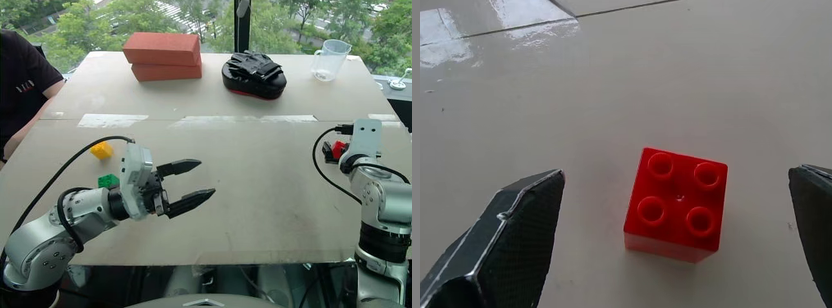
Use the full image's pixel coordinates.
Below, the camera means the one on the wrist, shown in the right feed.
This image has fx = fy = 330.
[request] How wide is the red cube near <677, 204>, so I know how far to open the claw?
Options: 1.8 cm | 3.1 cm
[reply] 3.1 cm
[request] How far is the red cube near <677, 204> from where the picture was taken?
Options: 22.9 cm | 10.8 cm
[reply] 10.8 cm
